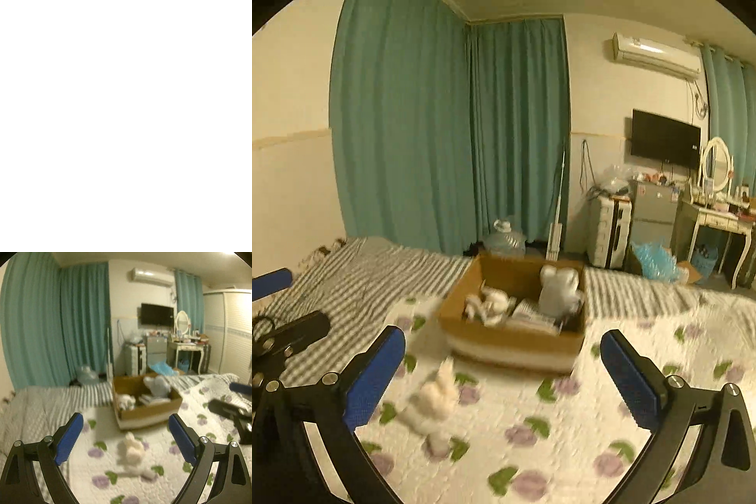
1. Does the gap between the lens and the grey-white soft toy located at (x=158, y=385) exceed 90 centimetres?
No.
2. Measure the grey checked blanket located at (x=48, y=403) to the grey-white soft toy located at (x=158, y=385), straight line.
~48.3 centimetres.
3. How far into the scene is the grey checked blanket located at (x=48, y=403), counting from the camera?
~46.1 centimetres.
